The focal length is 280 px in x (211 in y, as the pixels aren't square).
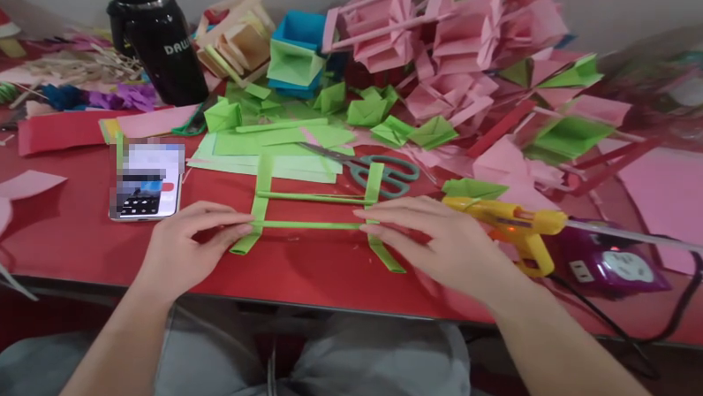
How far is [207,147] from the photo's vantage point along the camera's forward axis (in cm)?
37.4

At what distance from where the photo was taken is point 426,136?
1.463 ft

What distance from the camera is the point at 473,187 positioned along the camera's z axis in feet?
1.264

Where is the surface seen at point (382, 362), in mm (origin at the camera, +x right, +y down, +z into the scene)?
(34, 272, 377)

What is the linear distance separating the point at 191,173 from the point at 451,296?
1.185 ft

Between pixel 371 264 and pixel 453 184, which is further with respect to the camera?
pixel 453 184

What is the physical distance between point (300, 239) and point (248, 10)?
0.454 meters

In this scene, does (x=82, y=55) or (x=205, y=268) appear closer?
(x=205, y=268)

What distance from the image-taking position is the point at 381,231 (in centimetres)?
28.1

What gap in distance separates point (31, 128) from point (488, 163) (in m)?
0.652

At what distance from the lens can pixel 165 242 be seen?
21.4 centimetres

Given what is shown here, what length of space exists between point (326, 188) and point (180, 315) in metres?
0.329

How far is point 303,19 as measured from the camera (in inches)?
15.73

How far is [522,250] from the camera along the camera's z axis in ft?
1.153

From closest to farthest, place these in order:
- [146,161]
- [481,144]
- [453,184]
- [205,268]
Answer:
[205,268] → [146,161] → [453,184] → [481,144]

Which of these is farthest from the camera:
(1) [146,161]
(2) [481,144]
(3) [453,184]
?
(2) [481,144]

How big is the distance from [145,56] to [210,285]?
417mm

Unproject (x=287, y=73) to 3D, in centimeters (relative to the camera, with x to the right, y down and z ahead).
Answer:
(-9.9, -26.2, 42.4)

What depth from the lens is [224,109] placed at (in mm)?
379

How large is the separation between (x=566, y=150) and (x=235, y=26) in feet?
1.733

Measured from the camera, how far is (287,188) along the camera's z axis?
35.5cm

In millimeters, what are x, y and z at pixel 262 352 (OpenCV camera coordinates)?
(-136, 317, 415)
